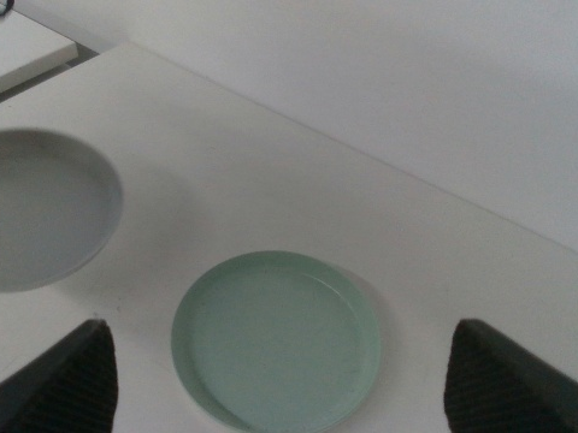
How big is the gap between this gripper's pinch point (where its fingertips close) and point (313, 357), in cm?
39.3

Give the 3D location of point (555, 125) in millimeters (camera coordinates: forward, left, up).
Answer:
(554, -260, 89)

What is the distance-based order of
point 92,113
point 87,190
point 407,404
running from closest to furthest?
point 407,404 < point 87,190 < point 92,113

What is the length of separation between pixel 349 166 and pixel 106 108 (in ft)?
1.106

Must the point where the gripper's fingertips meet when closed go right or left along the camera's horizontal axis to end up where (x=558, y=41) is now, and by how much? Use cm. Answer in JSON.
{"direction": "right", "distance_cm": 24.2}

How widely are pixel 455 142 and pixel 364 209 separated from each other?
0.417ft

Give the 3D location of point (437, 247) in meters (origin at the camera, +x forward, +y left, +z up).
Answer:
(0.607, -0.161, -0.033)

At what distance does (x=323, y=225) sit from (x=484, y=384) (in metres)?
0.509

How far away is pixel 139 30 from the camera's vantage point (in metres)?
0.855

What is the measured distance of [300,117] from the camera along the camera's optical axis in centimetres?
75.9

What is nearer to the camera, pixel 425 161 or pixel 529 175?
pixel 529 175

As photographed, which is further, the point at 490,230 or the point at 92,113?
the point at 92,113

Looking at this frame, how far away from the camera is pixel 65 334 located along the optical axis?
1.634 feet

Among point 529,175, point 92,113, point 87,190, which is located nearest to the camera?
point 87,190

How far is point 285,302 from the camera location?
538mm

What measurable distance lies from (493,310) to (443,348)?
0.074 m

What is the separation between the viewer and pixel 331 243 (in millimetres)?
597

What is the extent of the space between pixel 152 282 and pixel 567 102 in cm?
43.6

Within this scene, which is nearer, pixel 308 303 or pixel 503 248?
pixel 308 303

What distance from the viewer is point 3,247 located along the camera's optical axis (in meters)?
0.479

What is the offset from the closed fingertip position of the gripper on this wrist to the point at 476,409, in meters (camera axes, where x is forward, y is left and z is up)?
(-0.011, -0.037, -0.006)

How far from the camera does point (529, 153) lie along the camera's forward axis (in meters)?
0.588

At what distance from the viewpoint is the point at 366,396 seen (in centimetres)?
48.3

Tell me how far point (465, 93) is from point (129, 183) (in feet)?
1.271

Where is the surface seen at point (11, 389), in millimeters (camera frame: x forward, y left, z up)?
(83, 43, -27)

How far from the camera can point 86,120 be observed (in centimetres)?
70.7

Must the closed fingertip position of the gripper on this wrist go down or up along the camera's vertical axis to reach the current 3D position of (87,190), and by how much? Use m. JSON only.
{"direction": "up", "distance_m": 0.057}
